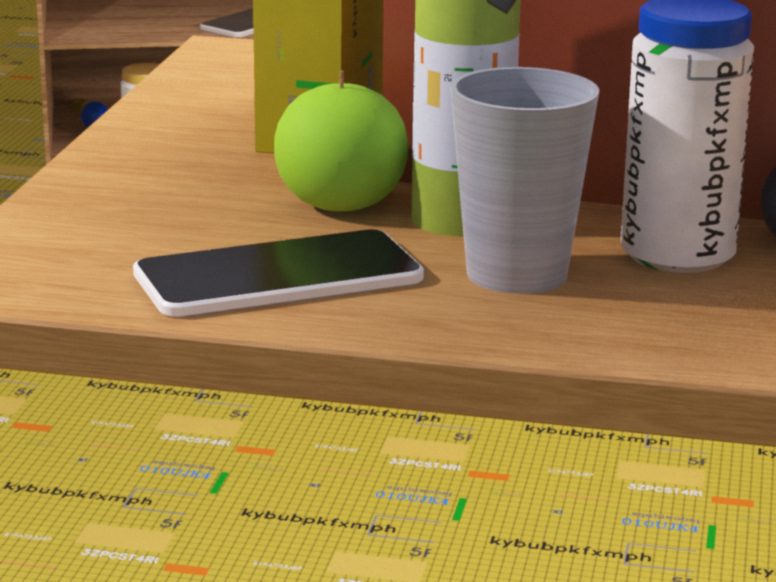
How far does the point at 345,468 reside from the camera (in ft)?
7.53

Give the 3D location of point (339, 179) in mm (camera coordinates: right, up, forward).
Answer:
(-28, 65, 1142)

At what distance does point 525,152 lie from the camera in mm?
1024

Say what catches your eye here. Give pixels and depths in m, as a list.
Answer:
- jar (686, 134): 1.059 m
- phone (275, 273): 1.066 m

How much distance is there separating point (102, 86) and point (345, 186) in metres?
1.90

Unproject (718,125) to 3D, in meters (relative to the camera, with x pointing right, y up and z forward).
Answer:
(0.179, 0.090, 1.059)

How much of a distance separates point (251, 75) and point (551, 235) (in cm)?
45.4

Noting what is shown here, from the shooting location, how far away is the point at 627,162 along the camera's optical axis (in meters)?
1.10

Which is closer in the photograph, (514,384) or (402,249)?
(514,384)

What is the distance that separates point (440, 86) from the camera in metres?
1.11

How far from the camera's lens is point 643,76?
1.06 m

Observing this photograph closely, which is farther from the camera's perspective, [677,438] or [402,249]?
[677,438]

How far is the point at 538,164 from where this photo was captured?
1028 millimetres

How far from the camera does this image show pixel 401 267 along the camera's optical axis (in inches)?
42.39

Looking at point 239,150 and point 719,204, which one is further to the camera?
point 239,150

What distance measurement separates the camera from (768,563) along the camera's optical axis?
2.11 m

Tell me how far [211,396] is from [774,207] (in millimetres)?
1442

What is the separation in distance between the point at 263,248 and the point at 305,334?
0.10 metres
